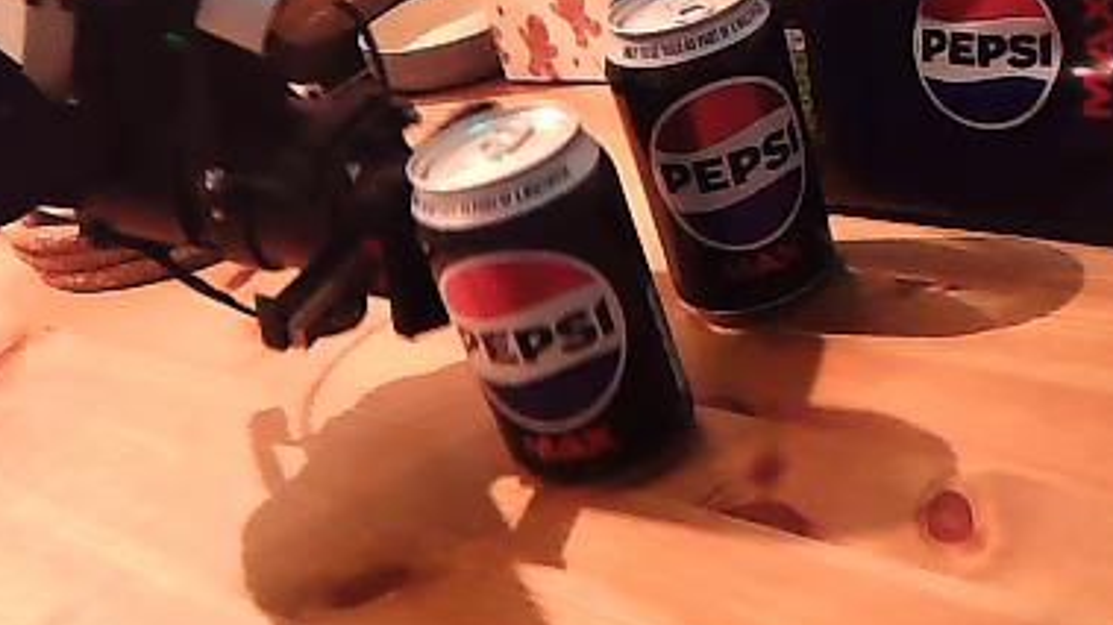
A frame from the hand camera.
Question: Measure the width of the can at (518, 203) from the image. Give it in cm.
Answer: About 6.1 cm.

Question: What's the span of the can at (518, 203) along its longest direction? Give it in cm.
Answer: About 12.4 cm.

Question: How much distance separates the camera from the can at (518, 203)? Give it in cm.
Answer: About 37.1 cm.

